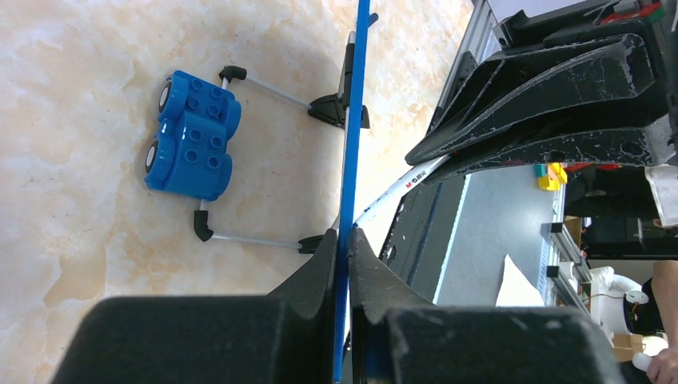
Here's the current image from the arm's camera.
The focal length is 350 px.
What is the forward (approach-axis) distance from the jaw tips to the blue plastic toy brick @ (192, 136)?
around 10.5 centimetres
What is the forward (approach-axis) distance from the jaw tips to the whiteboard @ (352, 120)?
around 4.7 centimetres
What is the forward (approach-axis) distance from the jaw tips to the pen @ (400, 193)?
around 5.7 centimetres
lateral delta fingertips to the pen @ (400, 193)
right: 3.5 centimetres
Which direction and how far sideways to align the fingertips with the whiteboard @ (352, 120)?
right: 0.4 centimetres
